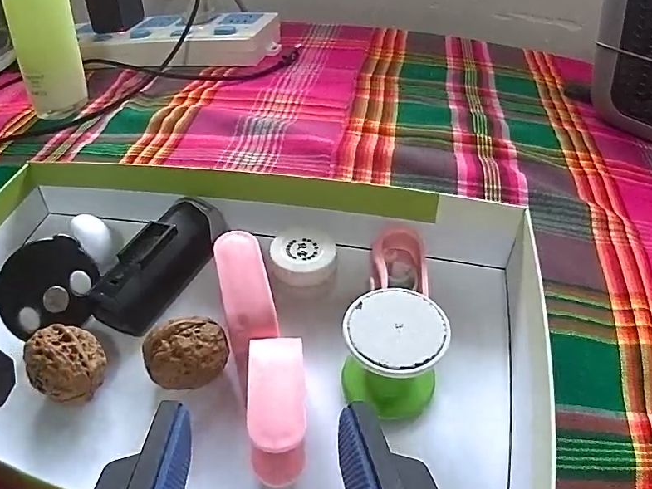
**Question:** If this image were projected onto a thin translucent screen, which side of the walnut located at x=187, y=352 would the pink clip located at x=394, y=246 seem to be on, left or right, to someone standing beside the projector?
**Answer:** right

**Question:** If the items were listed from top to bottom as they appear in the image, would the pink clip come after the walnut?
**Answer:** no

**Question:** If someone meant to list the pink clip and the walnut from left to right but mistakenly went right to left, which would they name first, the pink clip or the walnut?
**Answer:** the pink clip

